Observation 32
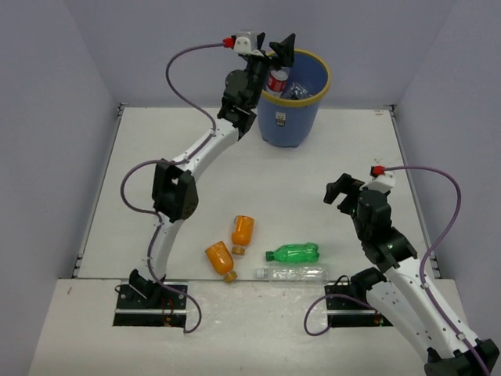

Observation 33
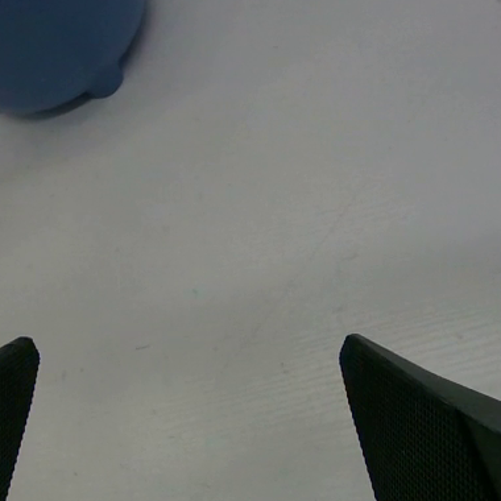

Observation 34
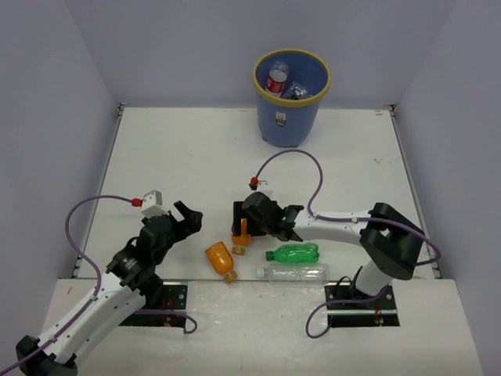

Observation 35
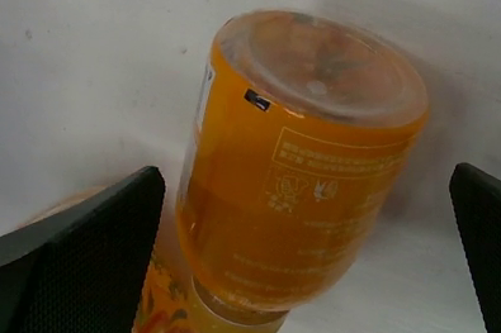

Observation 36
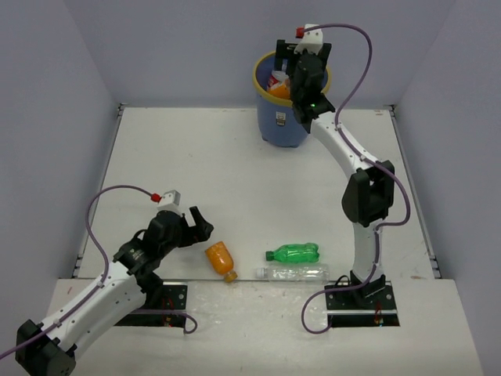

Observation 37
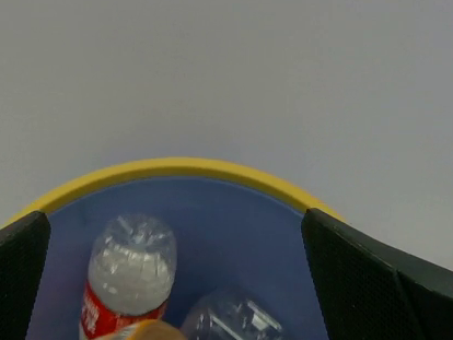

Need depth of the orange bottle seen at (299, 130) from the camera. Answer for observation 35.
about 11.5 cm
